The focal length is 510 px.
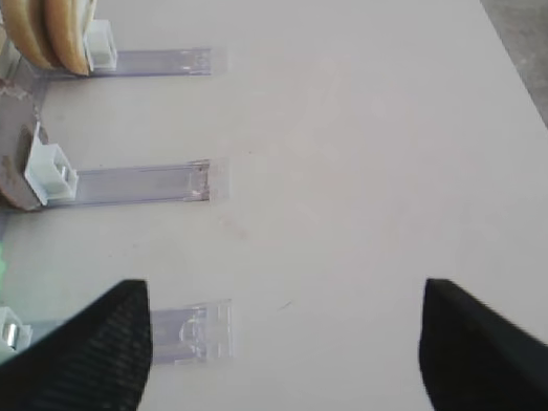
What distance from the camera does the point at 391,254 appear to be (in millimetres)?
362

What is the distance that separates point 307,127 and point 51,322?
24.5 cm

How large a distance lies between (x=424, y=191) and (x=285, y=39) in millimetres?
221

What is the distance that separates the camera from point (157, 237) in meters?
0.37

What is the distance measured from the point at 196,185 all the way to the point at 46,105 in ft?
0.54

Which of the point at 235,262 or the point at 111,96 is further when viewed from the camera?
the point at 111,96

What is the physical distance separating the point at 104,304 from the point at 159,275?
25.5cm

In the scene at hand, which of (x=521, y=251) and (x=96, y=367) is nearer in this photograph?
(x=96, y=367)

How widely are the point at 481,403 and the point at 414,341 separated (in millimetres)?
246

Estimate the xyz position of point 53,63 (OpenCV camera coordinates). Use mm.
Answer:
(-186, -120, 442)

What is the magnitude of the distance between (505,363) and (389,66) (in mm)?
440

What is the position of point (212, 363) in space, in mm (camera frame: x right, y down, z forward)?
(-38, 97, 316)

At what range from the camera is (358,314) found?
0.34 metres

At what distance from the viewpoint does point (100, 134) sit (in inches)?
17.06

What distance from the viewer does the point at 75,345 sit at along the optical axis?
0.287 feet

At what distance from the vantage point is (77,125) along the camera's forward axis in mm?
440

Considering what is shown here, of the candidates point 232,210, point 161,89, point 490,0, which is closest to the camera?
point 232,210

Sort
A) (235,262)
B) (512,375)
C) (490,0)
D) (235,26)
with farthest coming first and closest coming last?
1. (490,0)
2. (235,26)
3. (235,262)
4. (512,375)

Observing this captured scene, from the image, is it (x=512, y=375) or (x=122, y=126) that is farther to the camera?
(x=122, y=126)

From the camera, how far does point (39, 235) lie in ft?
1.23

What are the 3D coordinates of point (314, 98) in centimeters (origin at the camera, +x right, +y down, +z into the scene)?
(3.7, -9.7, 46.0)

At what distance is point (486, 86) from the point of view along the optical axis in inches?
18.36

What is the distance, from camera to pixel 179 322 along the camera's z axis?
0.33 meters
